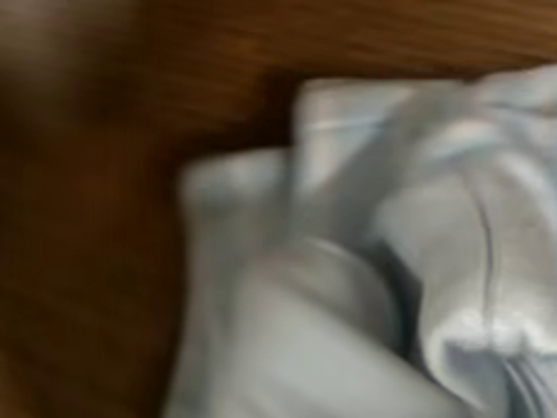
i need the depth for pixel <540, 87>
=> Roughly 5.0 inches
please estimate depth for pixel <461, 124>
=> Roughly 4.8 inches
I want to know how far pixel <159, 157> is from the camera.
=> Roughly 6.1 inches
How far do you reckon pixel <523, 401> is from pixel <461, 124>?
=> Roughly 1.6 inches
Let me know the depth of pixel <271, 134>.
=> Roughly 5.7 inches
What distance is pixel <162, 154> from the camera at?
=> Roughly 6.1 inches
